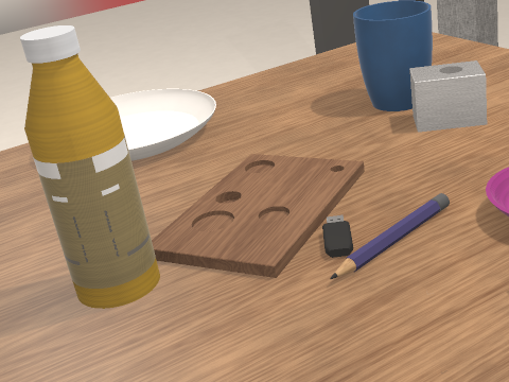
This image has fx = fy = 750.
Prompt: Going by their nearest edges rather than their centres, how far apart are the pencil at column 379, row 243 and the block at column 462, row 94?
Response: Approx. 14 cm.

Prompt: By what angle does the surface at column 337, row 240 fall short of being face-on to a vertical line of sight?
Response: Approx. 2 degrees.

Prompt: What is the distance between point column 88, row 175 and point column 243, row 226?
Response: Approx. 13 cm.

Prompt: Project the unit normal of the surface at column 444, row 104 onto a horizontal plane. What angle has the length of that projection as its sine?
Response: Approx. 90 degrees.

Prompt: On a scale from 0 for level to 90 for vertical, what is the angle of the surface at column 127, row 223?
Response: Approx. 90 degrees.

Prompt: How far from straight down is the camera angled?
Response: Approx. 65 degrees.

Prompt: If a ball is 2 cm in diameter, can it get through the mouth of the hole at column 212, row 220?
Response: Yes.

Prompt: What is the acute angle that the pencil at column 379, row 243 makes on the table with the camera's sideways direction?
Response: Approx. 42 degrees.

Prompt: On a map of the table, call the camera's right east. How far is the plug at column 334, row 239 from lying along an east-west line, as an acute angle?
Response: Approx. 88 degrees.

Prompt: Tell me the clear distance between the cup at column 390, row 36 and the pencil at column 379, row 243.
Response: Approx. 19 cm.

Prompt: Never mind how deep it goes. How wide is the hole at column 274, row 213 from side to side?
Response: Approx. 2 cm.

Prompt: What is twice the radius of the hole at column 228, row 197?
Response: Approx. 2 cm.

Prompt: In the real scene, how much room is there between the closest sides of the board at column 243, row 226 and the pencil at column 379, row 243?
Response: Approx. 4 cm.

